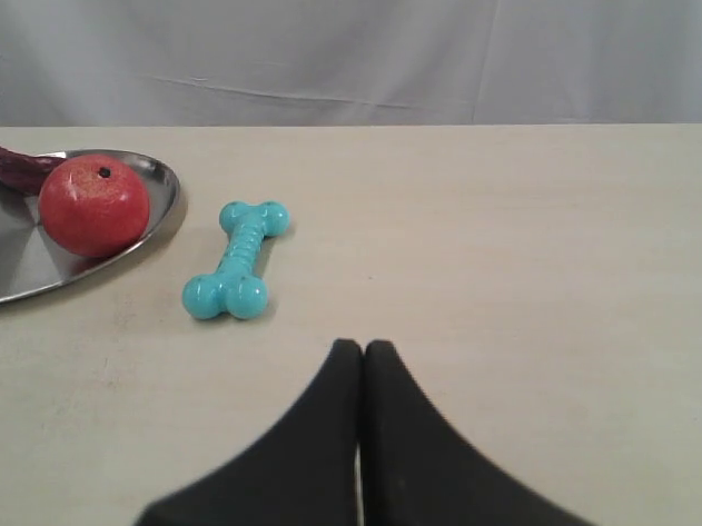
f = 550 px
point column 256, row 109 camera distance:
949 mm
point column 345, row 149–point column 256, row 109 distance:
403 mm
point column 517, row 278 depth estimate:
411 mm
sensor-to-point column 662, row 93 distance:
844 mm
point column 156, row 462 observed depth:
305 mm
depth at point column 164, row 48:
884 mm
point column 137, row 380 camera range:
353 mm
